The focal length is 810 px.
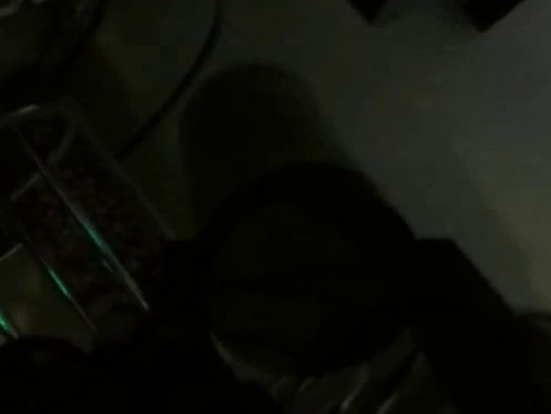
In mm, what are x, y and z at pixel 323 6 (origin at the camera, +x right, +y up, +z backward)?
(16, 72, -294)

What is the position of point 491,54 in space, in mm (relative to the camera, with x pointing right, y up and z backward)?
(75, 54, -300)

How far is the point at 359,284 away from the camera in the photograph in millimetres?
170

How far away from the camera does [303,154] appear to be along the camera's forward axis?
0.578 ft

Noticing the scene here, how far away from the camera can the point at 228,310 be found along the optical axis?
0.166 meters

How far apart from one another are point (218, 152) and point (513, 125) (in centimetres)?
15.1

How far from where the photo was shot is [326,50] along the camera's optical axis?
11.62 inches

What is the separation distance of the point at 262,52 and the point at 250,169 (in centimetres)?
13.0

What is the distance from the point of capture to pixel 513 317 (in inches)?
5.41

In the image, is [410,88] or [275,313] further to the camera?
[410,88]

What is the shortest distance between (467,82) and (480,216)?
0.048 meters

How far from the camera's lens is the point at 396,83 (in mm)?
297

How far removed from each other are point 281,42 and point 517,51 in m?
0.083

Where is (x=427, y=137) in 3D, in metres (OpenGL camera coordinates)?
(0.053, 0.025, -0.299)

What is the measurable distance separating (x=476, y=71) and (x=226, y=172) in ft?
0.500

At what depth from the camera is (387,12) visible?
14.7 cm

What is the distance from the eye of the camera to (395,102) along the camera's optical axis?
0.298 metres

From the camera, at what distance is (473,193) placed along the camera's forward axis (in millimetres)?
301
